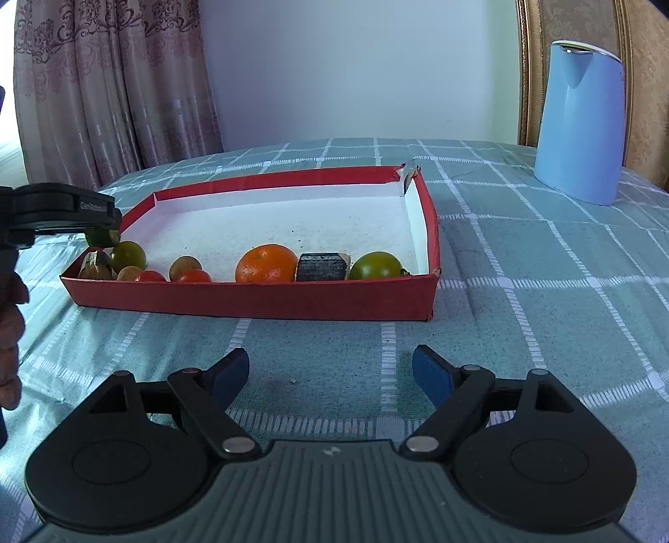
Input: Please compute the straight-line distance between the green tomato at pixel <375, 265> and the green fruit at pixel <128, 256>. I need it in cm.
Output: ~21.6cm
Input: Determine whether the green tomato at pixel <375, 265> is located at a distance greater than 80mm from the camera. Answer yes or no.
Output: yes
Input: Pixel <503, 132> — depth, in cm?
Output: ~85.0cm
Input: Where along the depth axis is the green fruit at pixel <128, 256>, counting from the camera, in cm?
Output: ~23.9cm
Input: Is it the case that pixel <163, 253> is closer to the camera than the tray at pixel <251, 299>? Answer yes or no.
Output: no
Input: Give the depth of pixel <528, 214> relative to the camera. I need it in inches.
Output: ~11.3in
